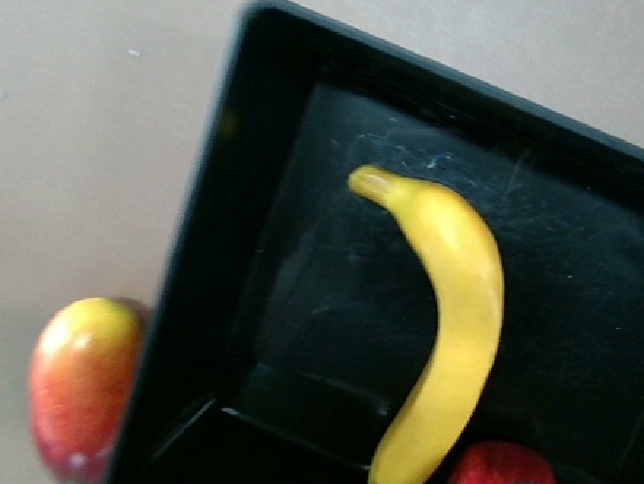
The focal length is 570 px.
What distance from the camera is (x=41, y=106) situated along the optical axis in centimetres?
34.9

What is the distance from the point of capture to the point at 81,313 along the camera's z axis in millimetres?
332

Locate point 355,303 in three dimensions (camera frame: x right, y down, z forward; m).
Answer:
(0.020, 0.036, 0.330)

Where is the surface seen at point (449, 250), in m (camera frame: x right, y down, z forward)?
(0.063, 0.004, 0.277)

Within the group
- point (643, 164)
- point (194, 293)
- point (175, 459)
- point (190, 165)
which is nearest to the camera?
point (643, 164)

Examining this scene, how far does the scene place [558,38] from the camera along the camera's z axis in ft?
0.92

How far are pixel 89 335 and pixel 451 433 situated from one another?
0.21 m

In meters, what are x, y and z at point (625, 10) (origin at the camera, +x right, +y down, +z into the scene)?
(0.149, -0.113, 0.270)

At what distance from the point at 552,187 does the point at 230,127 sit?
16.9 cm

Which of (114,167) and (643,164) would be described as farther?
(114,167)

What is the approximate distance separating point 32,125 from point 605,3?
12.60 inches

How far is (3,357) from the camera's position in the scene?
39.0cm

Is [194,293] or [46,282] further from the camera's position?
[46,282]

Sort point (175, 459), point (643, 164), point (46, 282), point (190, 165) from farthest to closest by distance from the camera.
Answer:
1. point (46, 282)
2. point (190, 165)
3. point (175, 459)
4. point (643, 164)

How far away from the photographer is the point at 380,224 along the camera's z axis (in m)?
0.32

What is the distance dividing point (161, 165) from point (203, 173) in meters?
0.11

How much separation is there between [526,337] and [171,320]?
19.2 cm

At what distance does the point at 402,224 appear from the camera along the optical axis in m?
0.29

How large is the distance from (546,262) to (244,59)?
0.19 meters

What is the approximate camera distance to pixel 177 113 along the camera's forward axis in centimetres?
33.2

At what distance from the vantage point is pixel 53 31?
0.34 metres

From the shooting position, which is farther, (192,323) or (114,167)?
(114,167)

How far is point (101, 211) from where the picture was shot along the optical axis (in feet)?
1.16
